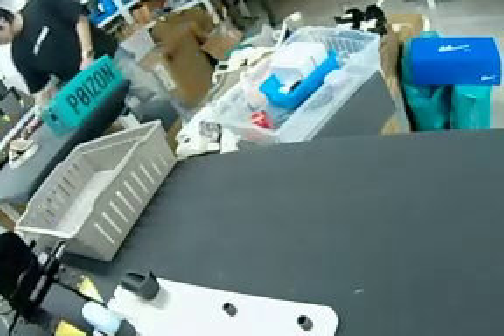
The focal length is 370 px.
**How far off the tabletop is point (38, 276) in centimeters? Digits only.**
10.6

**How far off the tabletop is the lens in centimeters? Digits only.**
26.5

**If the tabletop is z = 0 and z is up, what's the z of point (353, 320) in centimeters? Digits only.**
0.0

